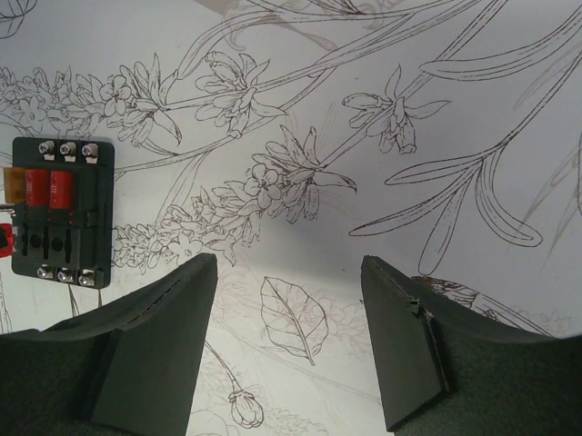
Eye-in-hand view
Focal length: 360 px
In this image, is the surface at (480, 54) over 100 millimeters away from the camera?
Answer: yes
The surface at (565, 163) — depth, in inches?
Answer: 5.8 inches
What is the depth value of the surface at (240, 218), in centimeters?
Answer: 18.7 centimeters
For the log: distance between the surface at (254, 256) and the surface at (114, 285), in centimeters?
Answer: 9.1 centimeters
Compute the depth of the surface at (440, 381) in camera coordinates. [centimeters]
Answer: 7.2 centimeters
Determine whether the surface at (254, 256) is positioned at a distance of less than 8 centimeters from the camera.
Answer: no
